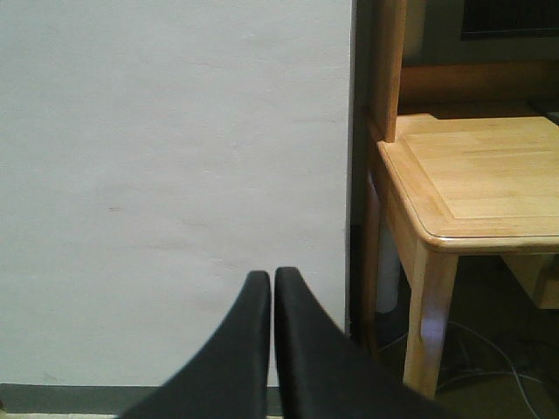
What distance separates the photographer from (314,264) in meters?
0.882

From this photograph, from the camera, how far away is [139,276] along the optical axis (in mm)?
921

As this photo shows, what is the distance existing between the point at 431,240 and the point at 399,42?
33.8cm

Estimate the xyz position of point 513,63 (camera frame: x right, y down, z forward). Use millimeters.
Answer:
(491, -261, 888)

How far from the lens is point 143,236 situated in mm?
875

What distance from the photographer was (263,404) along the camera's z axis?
0.210ft

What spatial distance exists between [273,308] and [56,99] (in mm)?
768

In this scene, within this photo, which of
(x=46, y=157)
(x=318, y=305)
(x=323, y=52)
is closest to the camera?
(x=318, y=305)

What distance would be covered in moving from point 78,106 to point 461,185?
0.634 metres

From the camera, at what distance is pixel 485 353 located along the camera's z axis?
1.237 meters

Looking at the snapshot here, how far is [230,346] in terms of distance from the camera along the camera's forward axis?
0.262 ft

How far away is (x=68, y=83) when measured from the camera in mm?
741

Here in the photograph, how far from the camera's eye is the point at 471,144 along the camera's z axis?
0.723 m

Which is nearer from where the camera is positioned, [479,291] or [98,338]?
[98,338]

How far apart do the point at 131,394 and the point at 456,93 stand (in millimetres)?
1050

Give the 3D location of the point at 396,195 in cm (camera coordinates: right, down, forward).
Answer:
(18.3, 0.5, 63.0)

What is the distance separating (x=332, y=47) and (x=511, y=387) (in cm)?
101.2

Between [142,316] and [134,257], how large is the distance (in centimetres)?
16.0

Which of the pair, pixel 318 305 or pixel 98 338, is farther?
pixel 98 338

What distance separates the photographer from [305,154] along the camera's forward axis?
2.544 feet

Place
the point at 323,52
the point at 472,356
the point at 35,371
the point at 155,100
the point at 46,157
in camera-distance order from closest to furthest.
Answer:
the point at 323,52 < the point at 155,100 < the point at 46,157 < the point at 35,371 < the point at 472,356

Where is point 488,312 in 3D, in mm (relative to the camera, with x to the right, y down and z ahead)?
(681, 376, 1371)

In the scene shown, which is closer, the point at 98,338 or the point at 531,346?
the point at 98,338
